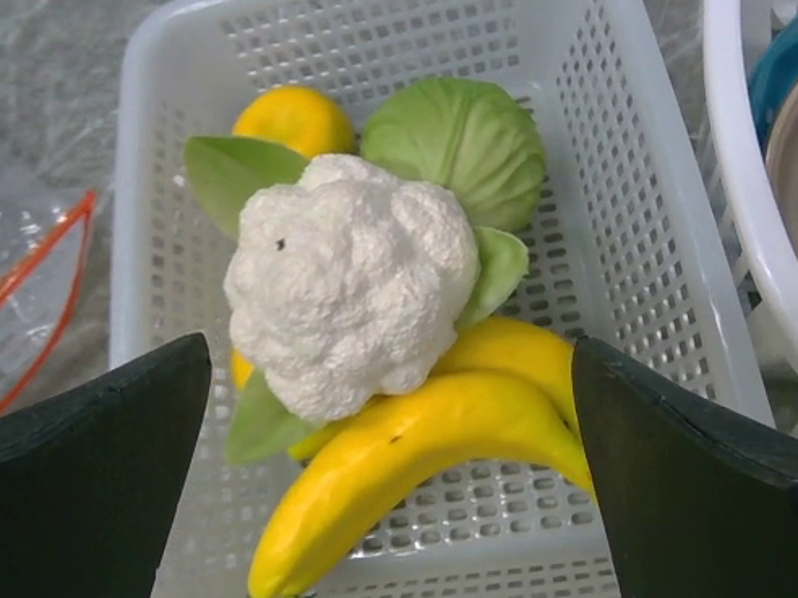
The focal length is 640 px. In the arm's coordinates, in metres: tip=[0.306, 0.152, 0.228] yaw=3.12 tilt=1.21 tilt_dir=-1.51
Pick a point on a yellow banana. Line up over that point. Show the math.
Yellow banana: at (467, 415)
Where the gripper would land: (471, 416)
Gap right in the picture ≈ -0.001 m
Gap up in the picture ≈ 0.000 m
Picture right, in the arm's axes = (cos(yaw), sin(yaw)) = (cos(3.12), sin(3.12)) = (-1.000, 0.022)
Picture up, in the arm's axes = (-sin(yaw), cos(yaw)) = (-0.022, -1.000)
Move = gap right * picture right + gap up * picture up = -0.001 * (-1.000, 0.022) + 0.000 * (-0.022, -1.000) = (0.001, 0.000) m
Goal = tip + move = (0.306, 0.152) + (0.001, 0.000) = (0.307, 0.152) m
Length of the move = sqrt(0.001^2 + 0.000^2) = 0.001 m
Lined up to begin with (within 0.02 m)? 0.001 < 0.02, so yes
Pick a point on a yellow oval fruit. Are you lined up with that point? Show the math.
Yellow oval fruit: at (294, 115)
Where the gripper would land: (471, 416)
Gap right in the picture ≈ -0.089 m
Gap up in the picture ≈ 0.158 m
Picture right, in the arm's axes = (cos(yaw), sin(yaw)) = (cos(3.12), sin(3.12)) = (-1.000, 0.022)
Picture up, in the arm's axes = (-sin(yaw), cos(yaw)) = (-0.022, -1.000)
Move = gap right * picture right + gap up * picture up = -0.089 * (-1.000, 0.022) + 0.158 * (-0.022, -1.000) = (0.086, -0.160) m
Goal = tip + move = (0.306, 0.152) + (0.086, -0.160) = (0.392, -0.008) m
Length of the move = sqrt(0.086^2 + (-0.160)^2) = 0.182 m
Lined up (within 0.02 m)? 0.182 >= 0.02, so no
